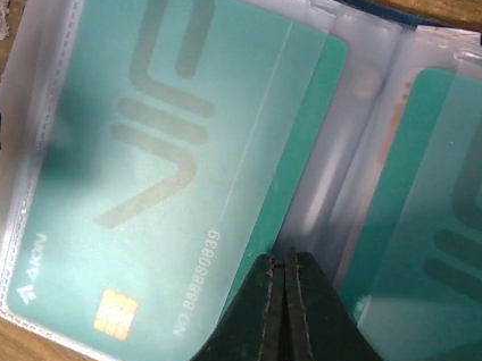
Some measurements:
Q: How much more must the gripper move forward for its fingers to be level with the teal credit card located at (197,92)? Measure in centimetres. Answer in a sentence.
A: For the fingertips to be even with the teal credit card located at (197,92), the arm must advance 1.2 centimetres.
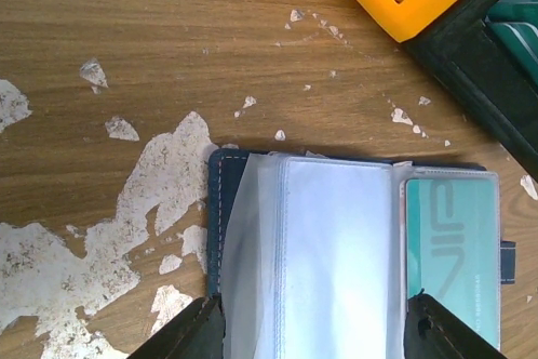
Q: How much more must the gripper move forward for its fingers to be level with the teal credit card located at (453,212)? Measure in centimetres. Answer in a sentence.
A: For the fingertips to be even with the teal credit card located at (453,212), the arm must advance 10.2 centimetres.
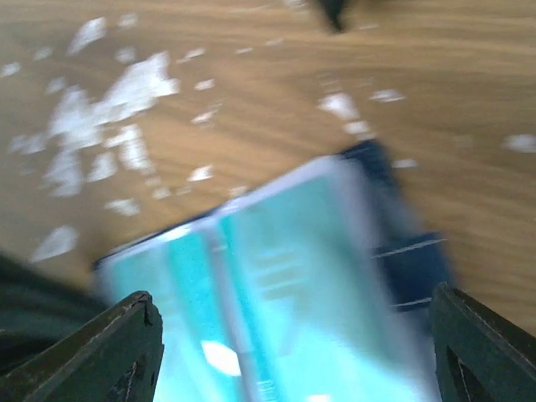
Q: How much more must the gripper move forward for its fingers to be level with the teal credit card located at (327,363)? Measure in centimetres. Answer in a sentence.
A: For the fingertips to be even with the teal credit card located at (327,363), the arm must advance 2.0 centimetres.
